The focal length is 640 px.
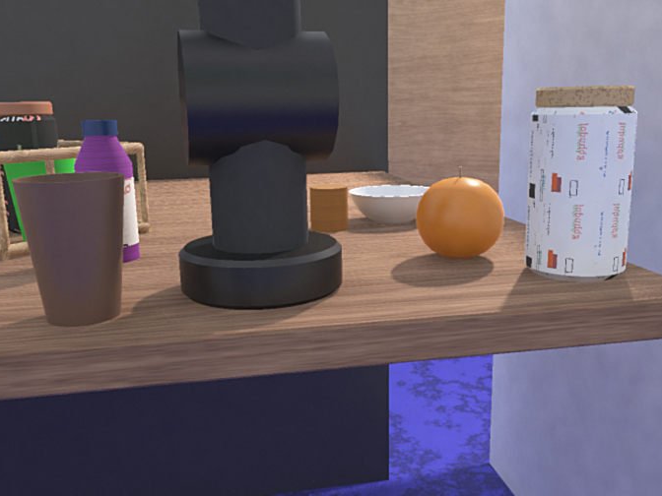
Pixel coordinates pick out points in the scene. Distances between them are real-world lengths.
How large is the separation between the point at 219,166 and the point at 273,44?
0.091 meters

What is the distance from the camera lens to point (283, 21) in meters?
0.437

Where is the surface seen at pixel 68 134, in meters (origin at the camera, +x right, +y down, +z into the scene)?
(-0.504, -0.218, 1.242)

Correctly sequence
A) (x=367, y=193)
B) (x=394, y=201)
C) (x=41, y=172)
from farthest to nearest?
1. (x=367, y=193)
2. (x=394, y=201)
3. (x=41, y=172)

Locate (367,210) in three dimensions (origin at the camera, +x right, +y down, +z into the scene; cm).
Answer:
(4.3, -4.4, 74.6)

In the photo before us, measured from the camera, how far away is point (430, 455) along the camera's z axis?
1.625 meters

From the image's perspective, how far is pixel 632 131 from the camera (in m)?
0.475

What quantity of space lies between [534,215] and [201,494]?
1.193 m

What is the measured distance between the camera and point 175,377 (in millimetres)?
397

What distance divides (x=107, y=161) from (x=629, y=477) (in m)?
0.921

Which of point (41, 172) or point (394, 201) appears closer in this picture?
point (41, 172)

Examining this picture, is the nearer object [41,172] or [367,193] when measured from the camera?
[41,172]

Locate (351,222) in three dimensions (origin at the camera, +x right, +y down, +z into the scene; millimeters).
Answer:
(24, -30, 768)

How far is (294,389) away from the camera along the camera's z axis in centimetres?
143.2

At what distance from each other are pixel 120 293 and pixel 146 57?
916 mm

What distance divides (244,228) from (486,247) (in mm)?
221

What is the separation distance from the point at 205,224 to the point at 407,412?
4.084 feet

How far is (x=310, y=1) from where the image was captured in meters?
1.268

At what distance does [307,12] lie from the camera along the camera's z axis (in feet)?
4.170

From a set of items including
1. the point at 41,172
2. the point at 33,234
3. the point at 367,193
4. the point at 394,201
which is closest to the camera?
the point at 33,234

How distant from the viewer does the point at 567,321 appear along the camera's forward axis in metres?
0.436

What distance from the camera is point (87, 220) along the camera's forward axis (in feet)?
1.316
